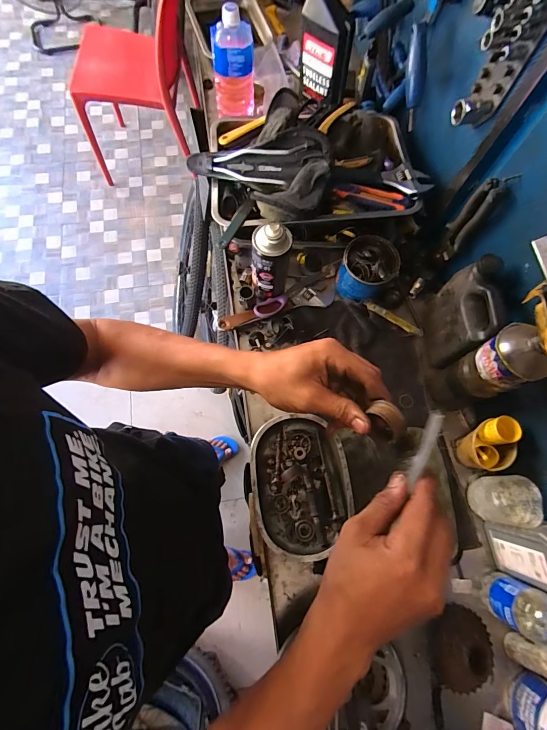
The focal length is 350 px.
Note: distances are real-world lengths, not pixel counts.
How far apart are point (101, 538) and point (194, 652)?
1206 mm

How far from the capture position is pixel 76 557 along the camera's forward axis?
22.3 centimetres

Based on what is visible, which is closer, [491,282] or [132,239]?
[491,282]

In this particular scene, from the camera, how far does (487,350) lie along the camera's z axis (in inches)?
18.16

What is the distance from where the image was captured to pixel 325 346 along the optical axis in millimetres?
314

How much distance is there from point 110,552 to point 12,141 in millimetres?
2422

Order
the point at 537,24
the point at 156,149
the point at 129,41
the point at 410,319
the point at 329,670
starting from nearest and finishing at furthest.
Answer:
the point at 329,670 → the point at 537,24 → the point at 410,319 → the point at 129,41 → the point at 156,149

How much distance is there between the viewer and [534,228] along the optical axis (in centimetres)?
47.9

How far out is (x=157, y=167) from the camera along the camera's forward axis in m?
1.87

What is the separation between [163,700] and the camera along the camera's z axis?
105.3cm

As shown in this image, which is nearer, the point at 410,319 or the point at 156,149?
the point at 410,319

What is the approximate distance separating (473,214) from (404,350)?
0.25m

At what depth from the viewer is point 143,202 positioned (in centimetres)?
180.4

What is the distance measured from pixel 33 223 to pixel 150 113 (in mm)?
873

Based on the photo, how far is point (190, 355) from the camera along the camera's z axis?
372 mm

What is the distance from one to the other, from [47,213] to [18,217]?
12.8cm

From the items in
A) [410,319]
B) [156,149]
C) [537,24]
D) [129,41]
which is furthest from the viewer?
[156,149]

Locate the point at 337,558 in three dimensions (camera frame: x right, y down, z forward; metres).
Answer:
(0.052, 0.157, 0.279)

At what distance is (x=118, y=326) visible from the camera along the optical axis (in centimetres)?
40.4

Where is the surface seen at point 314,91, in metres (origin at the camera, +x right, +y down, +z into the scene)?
(0.094, -0.628, 0.793)

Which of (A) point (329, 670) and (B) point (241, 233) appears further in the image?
(B) point (241, 233)

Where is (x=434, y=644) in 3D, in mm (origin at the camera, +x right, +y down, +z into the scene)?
(245, 426, 526)

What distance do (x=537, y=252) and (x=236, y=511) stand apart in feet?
4.10
